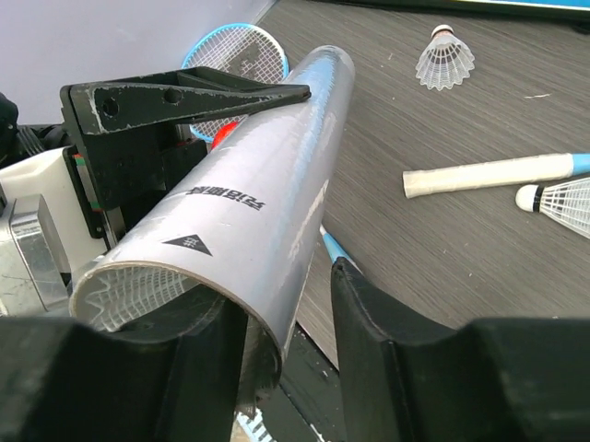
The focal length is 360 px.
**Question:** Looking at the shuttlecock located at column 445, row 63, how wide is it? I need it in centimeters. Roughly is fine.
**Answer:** 6

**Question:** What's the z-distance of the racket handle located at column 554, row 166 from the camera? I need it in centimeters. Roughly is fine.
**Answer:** 35

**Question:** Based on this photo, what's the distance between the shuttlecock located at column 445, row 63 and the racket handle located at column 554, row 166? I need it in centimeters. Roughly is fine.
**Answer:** 17

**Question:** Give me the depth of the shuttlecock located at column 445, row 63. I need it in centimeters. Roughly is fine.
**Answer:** 43

